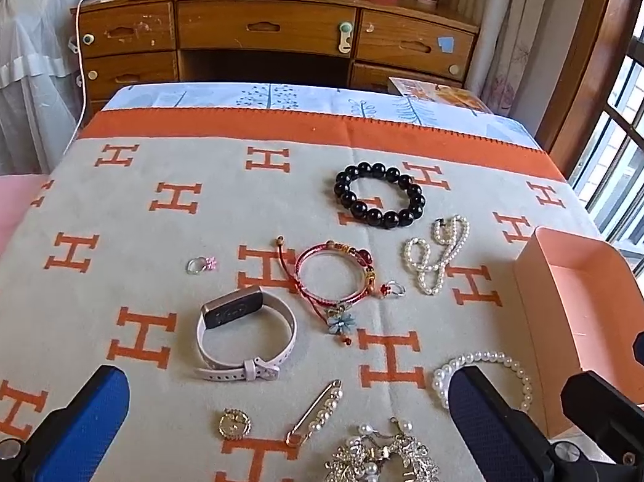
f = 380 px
### Edge to edge, how wide is the watch at <231, 307>? Round it.
about 0.07 m

### how far away is the watch at <231, 307> from the camera in this shot
Round it.
about 0.25 m

